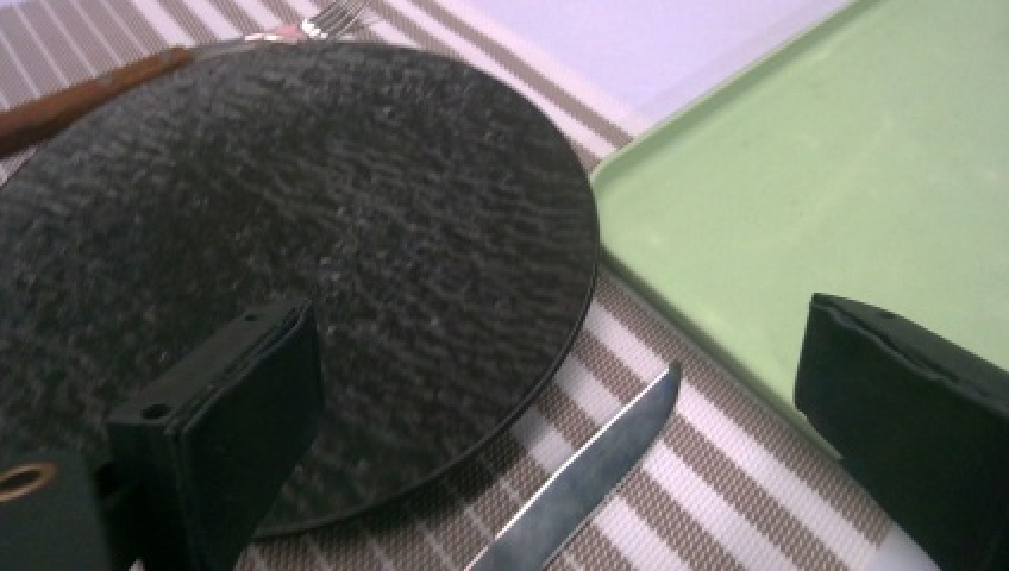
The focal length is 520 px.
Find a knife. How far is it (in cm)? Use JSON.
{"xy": [584, 474], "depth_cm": 15.6}
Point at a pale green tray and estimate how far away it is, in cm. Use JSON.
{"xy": [810, 203], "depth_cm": 21.9}
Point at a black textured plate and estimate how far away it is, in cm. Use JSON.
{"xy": [298, 224], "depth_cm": 19.4}
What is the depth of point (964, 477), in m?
0.063
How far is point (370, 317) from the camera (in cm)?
17.2
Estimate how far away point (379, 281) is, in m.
0.181
